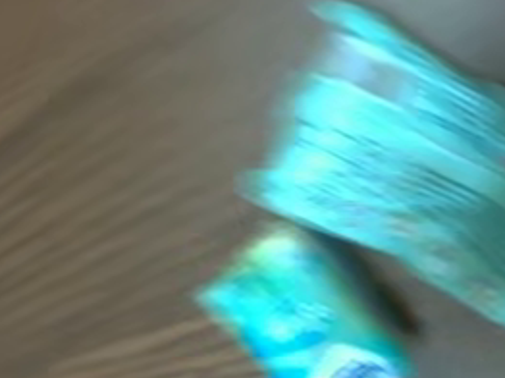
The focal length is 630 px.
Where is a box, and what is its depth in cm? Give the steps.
Pixel: (305, 326)
Opposite edges: (263, 369), (367, 273)
Size in the image = √((367 - 263)² + (369 - 273)²) = 142 px
Real size ≈ 5.6 cm
Depth = focal length · real size / size in the image = 630 · 5.6 / 142 = 24.8 cm
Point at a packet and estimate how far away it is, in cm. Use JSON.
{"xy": [459, 162], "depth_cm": 20.6}
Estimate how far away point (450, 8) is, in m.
0.220
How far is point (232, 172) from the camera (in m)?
0.259
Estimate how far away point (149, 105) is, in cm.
26.2
